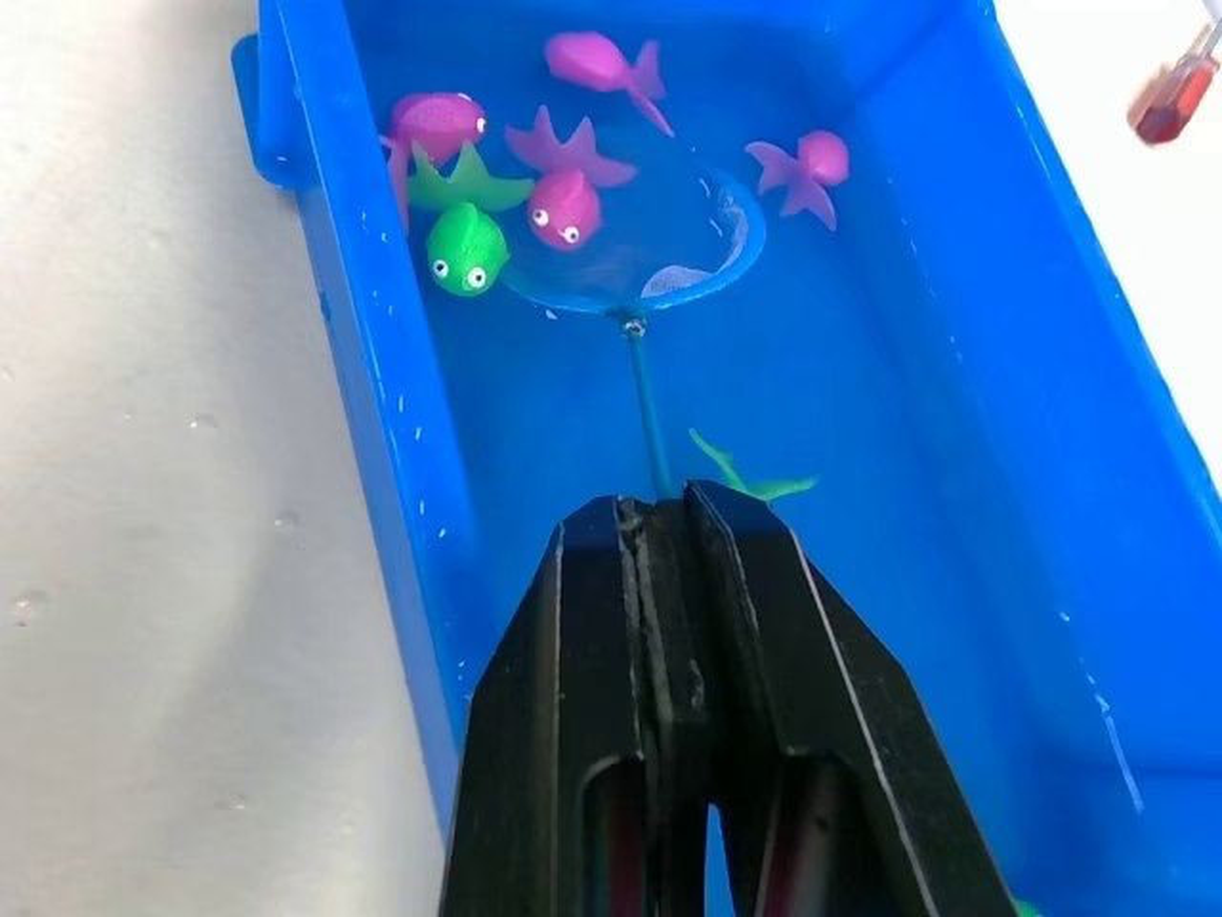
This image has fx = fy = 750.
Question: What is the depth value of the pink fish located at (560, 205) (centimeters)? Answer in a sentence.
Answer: From the lens, the pink fish located at (560, 205) is about 18.9 centimeters away.

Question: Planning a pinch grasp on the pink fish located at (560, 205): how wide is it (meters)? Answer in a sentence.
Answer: Edge to edge, the pink fish located at (560, 205) spans 0.019 meters.

